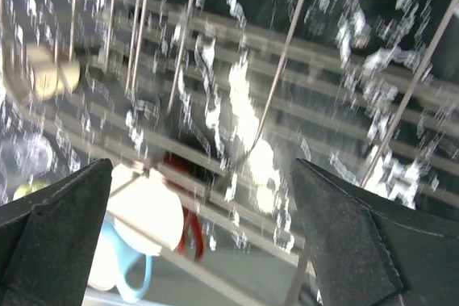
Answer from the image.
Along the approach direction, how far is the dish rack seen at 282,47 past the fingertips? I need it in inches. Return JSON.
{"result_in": 7.4}
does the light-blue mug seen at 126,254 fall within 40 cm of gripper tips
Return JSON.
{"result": true}
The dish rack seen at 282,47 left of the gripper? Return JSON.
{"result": false}
